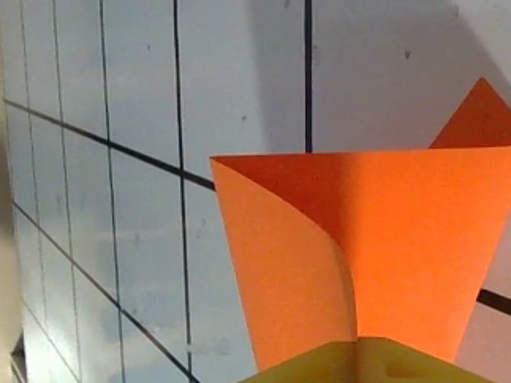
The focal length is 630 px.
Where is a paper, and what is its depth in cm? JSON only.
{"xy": [363, 244], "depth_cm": 12.9}
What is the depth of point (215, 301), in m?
0.27
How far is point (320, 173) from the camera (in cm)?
13.2
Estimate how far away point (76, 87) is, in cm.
40.1
